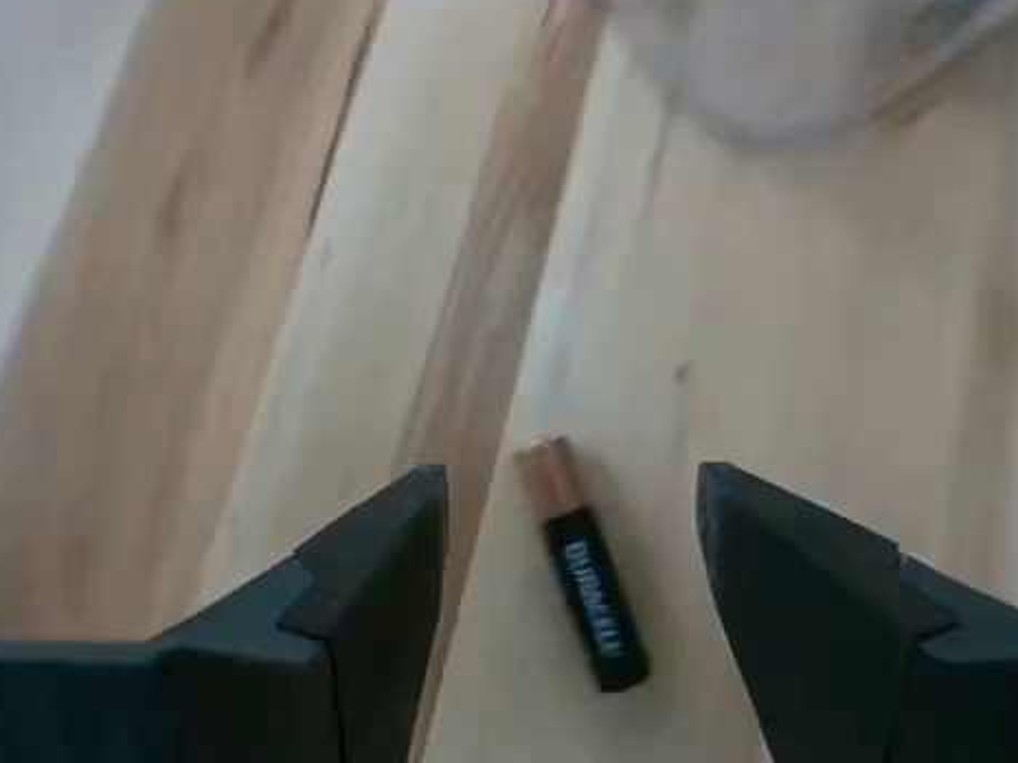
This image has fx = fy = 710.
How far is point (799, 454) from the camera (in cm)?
14.0
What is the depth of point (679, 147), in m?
0.149
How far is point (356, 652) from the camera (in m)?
0.062
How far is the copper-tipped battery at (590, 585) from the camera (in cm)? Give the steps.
Real span ≈ 4.4 cm
Edges: (538, 444), (628, 687)
Span in pixels = √((628 − 538)² + (687 − 444)²) = 259 px
Distance from the camera = focal length × real span ÷ span in pixels = 710 × 4.4 ÷ 259 = 12.1 cm
